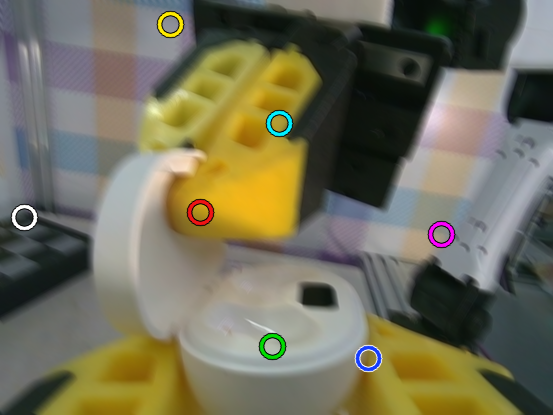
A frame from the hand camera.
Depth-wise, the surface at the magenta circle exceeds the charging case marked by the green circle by 26.9 inches.
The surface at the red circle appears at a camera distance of 3.1 inches.
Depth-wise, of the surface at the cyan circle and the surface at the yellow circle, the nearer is the surface at the cyan circle.
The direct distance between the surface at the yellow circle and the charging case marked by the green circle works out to 28.4 inches.
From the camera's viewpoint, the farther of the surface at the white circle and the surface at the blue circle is the surface at the white circle.
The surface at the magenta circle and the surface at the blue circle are 30.1 inches apart.
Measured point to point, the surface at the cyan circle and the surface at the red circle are 1.2 inches apart.
